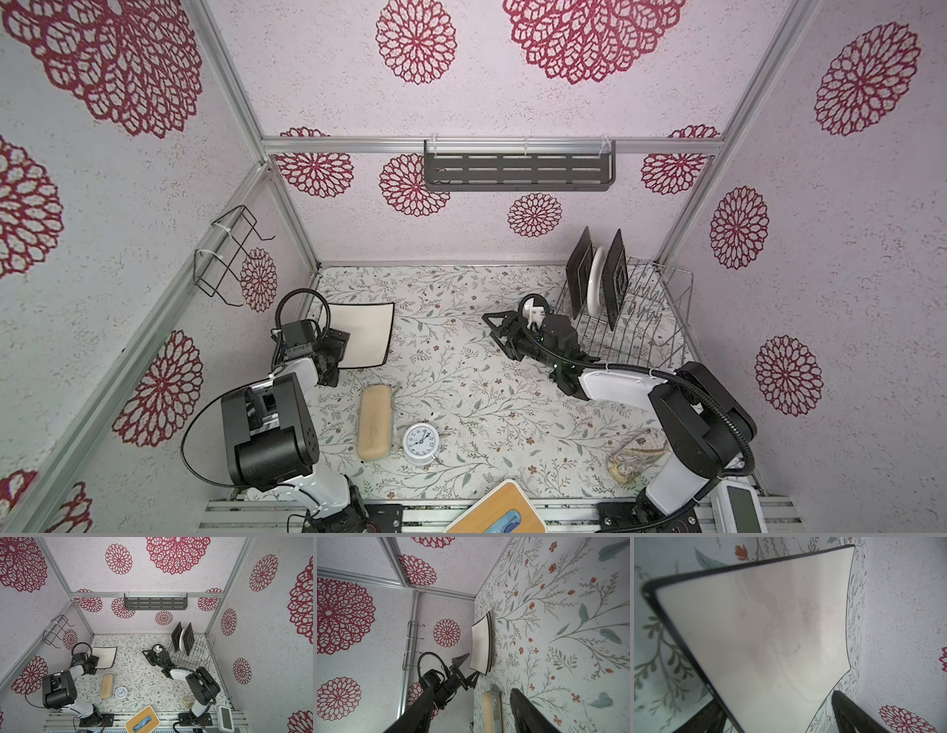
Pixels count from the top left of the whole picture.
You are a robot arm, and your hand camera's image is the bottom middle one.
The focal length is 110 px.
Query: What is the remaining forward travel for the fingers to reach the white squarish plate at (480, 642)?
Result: About 0.368 metres, forward only.
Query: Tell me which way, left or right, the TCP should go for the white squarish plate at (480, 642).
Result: I'm going with right.
